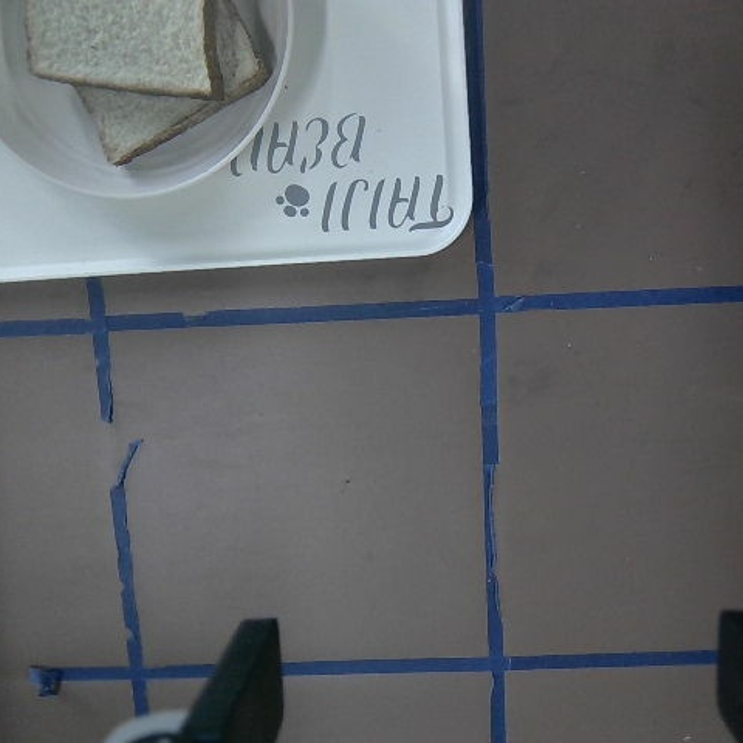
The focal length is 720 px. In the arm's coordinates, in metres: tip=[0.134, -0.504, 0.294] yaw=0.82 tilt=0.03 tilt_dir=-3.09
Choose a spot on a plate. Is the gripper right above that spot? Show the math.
Plate: pixel (37, 115)
Spot straight below the gripper: (475, 426)
Error right in the image ≈ -0.262 m
Error up in the image ≈ 0.197 m
Image right, in the arm's axes = (cos(yaw), sin(yaw)) = (cos(0.82), sin(0.82)) = (0.682, 0.731)
Image up, in the arm's axes = (-sin(yaw), cos(yaw)) = (-0.731, 0.682)
Move = error right × image right + error up × image up = -0.262 × (0.682, 0.731) + 0.197 × (-0.731, 0.682) = (-0.323, -0.057) m
Goal = tip + move = (0.134, -0.504) + (-0.323, -0.057) = (-0.189, -0.561) m
Distance to move = √((-0.323)² + (-0.057)²) = 0.328 m
Lined up (within 0.02 m)? 0.328 ≥ 0.02, so no
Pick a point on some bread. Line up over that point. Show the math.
Bread: pixel (123, 45)
Spot straight below the gripper: (475, 426)
Error right in the image ≈ -0.190 m
Error up in the image ≈ 0.223 m
Image right, in the arm's axes = (cos(yaw), sin(yaw)) = (cos(0.82), sin(0.82)) = (0.682, 0.731)
Image up, in the arm's axes = (-sin(yaw), cos(yaw)) = (-0.731, 0.682)
Move = error right × image right + error up × image up = -0.190 × (0.682, 0.731) + 0.223 × (-0.731, 0.682) = (-0.293, 0.013) m
Goal = tip + move = (0.134, -0.504) + (-0.293, 0.013) = (-0.159, -0.491) m
Distance to move = √((-0.293)² + 0.013²) = 0.293 m
Already lined up (within 0.02 m)? 0.293 ≥ 0.02, so no
